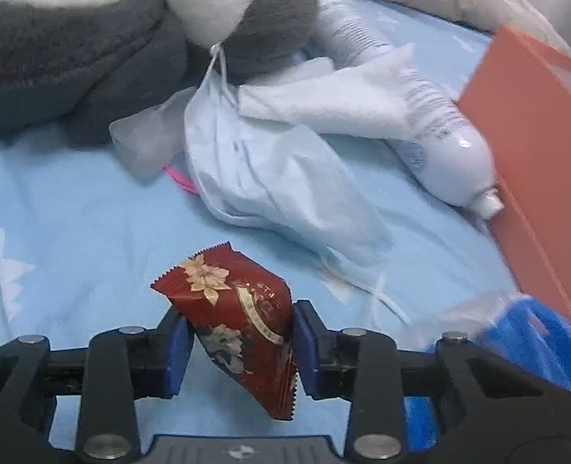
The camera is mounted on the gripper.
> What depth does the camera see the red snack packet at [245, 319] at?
13.4 cm
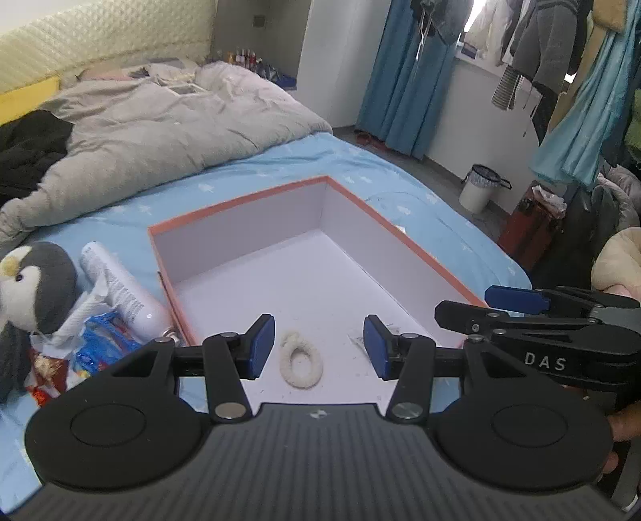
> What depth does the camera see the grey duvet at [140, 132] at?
54.1 cm
